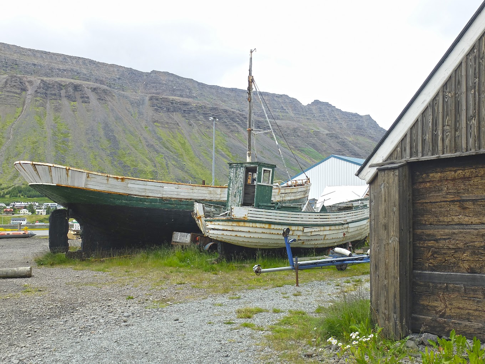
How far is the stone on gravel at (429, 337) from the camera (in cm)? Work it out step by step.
Edges: (422, 337), (437, 337)
True size: about 19.6 cm
Apparent size = 437 - 422 = 15 px
Focal length: about 390 px
Depth = focal length * true size / apparent size = 390 * 19.6 / 15 = 509.6 cm
